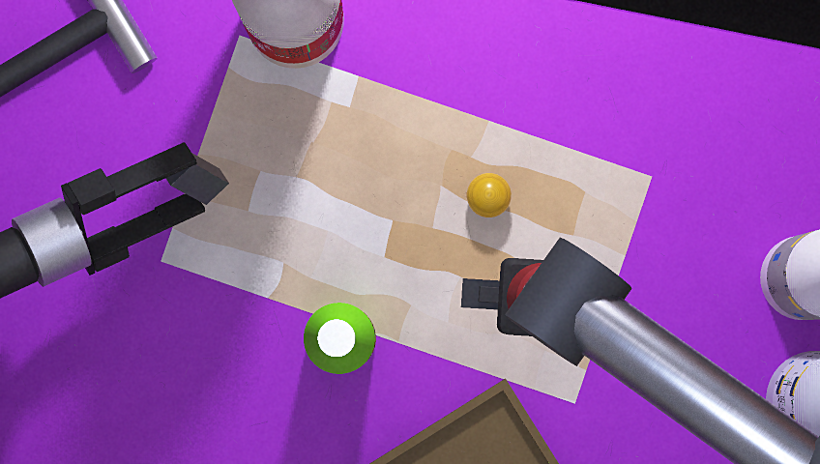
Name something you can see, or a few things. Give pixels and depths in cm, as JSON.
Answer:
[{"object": "block", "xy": [199, 181], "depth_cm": 216.1}, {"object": "ball", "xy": [488, 195], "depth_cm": 221.9}]

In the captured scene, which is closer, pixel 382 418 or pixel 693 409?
pixel 693 409

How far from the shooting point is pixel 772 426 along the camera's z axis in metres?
1.66

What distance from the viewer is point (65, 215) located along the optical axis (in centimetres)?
211.2

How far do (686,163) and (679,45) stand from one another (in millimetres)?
107

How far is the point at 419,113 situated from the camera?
89.04 inches

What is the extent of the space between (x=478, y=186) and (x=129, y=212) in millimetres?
315

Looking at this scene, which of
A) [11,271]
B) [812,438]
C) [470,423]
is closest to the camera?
[812,438]

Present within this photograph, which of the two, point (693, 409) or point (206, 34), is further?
point (206, 34)

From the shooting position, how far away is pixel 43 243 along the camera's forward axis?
2.10m

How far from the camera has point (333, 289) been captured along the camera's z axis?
2.25 meters

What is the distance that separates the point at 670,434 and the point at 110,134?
56.9 centimetres

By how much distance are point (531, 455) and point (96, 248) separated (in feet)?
1.41

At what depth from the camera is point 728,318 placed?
2255 mm

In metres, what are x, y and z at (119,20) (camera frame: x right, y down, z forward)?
(-0.258, -0.188, 2.238)

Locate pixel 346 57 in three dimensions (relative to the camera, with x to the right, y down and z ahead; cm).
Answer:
(-5.7, -15.7, 226.4)

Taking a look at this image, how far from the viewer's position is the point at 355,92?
7.422ft

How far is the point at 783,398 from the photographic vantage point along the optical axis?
2149 millimetres
